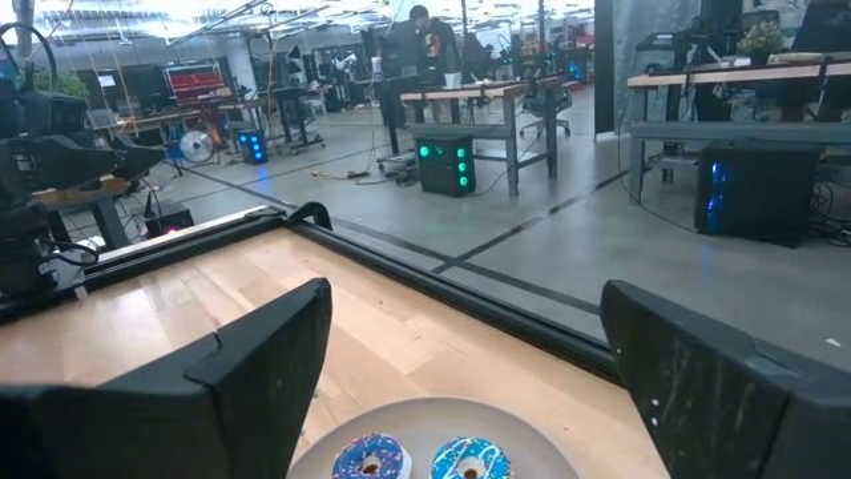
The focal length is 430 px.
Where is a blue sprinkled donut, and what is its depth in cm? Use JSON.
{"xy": [374, 458], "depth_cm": 27.1}
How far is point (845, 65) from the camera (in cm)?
188.4
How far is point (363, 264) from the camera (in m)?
0.591
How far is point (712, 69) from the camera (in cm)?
238.5
